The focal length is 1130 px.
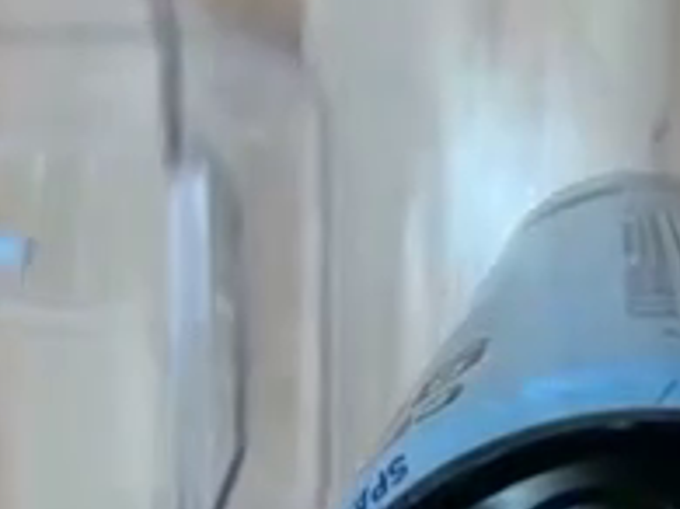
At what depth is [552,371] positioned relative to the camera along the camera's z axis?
81 millimetres

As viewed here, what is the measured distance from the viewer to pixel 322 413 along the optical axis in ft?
1.047

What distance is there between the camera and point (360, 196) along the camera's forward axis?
31.3cm

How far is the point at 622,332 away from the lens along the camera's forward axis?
8.7 centimetres

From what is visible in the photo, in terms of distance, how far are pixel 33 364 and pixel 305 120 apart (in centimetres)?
10.9

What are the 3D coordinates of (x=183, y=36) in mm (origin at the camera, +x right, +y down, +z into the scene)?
(-40, -58, 327)

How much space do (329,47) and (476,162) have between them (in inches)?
1.96

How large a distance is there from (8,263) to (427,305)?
125 mm

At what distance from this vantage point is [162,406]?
1.098ft

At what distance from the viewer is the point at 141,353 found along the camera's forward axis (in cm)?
33.6

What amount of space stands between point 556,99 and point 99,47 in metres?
0.128

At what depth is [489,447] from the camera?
0.075 meters

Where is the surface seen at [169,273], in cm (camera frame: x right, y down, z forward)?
(-4.6, 0.6, 33.2)

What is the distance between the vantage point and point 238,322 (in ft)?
1.068

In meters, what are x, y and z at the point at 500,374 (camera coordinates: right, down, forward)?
(0.012, 0.009, 0.086)

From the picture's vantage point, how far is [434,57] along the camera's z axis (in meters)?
0.305

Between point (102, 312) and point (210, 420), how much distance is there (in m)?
0.044
